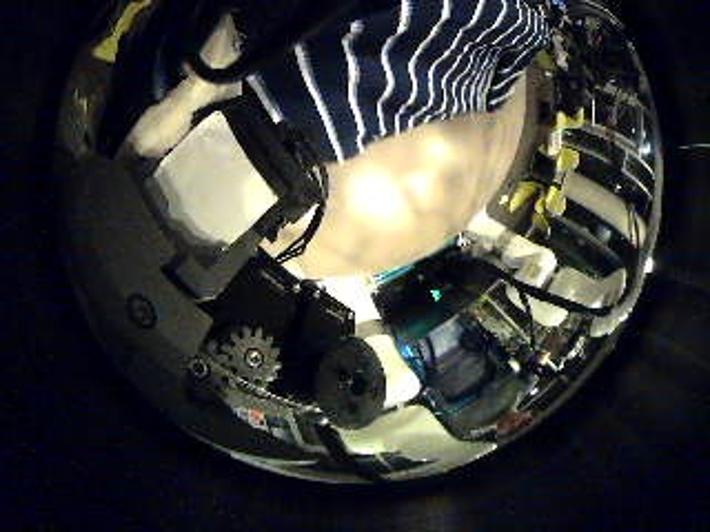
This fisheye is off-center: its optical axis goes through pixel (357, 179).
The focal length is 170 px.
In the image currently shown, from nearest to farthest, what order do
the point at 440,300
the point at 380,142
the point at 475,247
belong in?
the point at 380,142 → the point at 440,300 → the point at 475,247

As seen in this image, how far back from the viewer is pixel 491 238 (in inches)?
15.58

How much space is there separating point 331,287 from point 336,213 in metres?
0.253

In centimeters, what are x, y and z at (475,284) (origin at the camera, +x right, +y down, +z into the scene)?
(36.4, 32.5, 39.0)

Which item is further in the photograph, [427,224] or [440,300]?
[440,300]

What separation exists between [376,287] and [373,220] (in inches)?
11.62

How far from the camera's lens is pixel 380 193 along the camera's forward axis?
26.7 cm

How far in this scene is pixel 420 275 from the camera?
450 millimetres

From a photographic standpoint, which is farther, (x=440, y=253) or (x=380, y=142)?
(x=440, y=253)

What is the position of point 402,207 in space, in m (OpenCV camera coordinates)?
(0.080, 0.050, 0.292)

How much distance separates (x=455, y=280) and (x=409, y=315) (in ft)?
0.635

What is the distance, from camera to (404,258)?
348 mm

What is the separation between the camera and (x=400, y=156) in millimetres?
256

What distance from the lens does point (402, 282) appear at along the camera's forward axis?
0.482m

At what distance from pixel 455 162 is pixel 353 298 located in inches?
15.01

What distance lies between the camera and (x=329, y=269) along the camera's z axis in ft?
0.950

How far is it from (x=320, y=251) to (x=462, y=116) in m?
0.354

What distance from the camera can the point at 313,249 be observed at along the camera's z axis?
26.3cm

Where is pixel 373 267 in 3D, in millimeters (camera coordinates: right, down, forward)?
(34, 183, 325)

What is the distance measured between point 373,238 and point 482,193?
31.1cm

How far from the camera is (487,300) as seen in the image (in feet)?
6.906

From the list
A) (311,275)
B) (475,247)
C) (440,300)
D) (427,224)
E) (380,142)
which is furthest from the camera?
(475,247)

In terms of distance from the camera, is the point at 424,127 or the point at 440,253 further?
the point at 440,253
